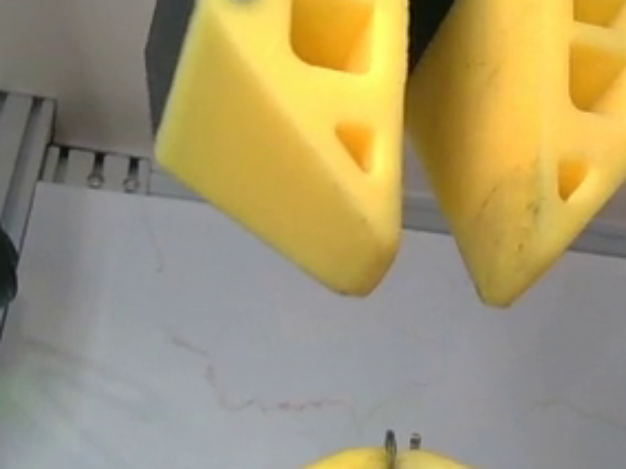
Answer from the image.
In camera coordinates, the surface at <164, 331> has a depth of 63.9 centimeters.
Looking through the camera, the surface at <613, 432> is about 67.7 centimeters away.
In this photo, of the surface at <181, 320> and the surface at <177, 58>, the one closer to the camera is the surface at <177, 58>.
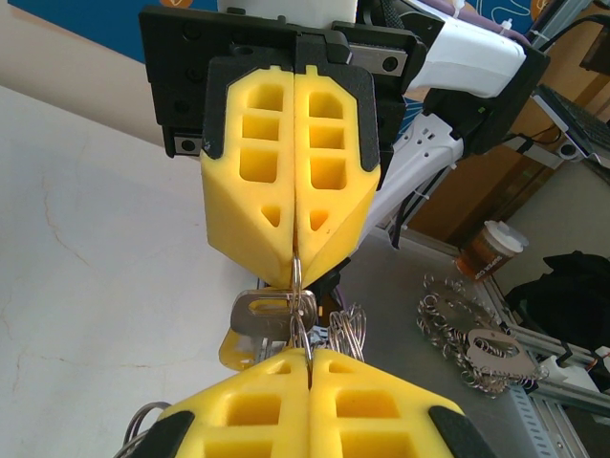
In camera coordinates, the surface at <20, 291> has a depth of 40.4 centimeters.
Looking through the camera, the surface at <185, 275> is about 51.6 centimeters away.
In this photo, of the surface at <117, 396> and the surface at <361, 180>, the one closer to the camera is the surface at <361, 180>.
